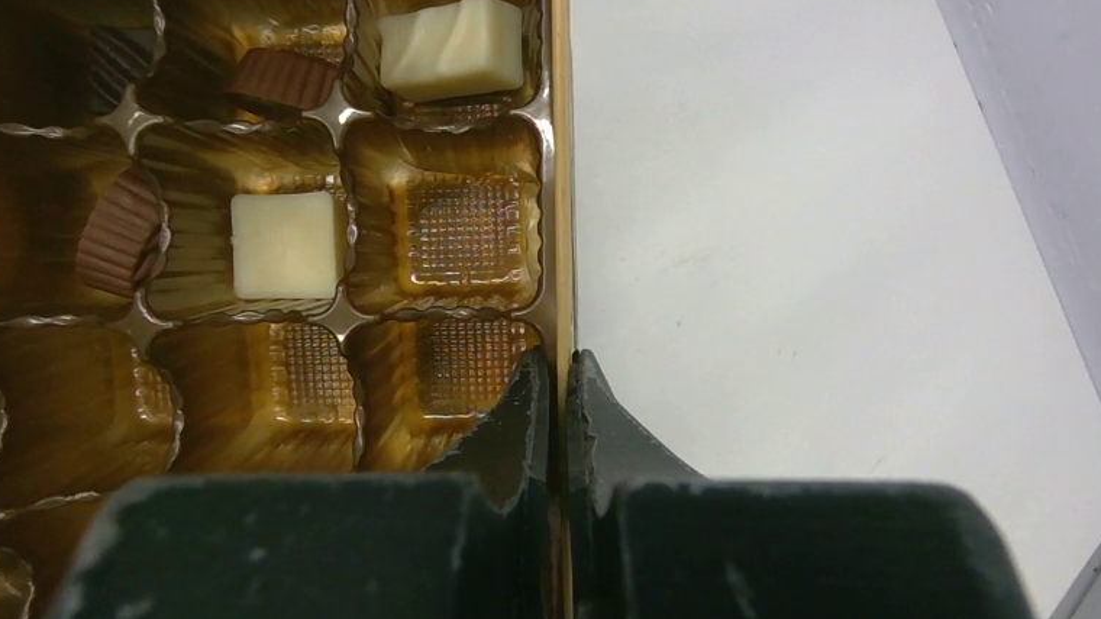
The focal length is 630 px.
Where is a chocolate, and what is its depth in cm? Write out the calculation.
Position in the image: (116, 251)
Edges: (100, 289), (148, 185)
Size in the image = sqrt((148 - 100)^2 + (289 - 185)^2) = 115 px
Actual size: about 2.8 cm
Distance from the camera = focal length * actual size / size in the image = 630 * 2.8 / 115 = 15.3 cm
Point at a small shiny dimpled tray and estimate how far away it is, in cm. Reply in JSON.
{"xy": [180, 379], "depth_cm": 15.9}
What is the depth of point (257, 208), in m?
0.17
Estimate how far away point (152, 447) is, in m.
0.17
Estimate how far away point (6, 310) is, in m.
0.14
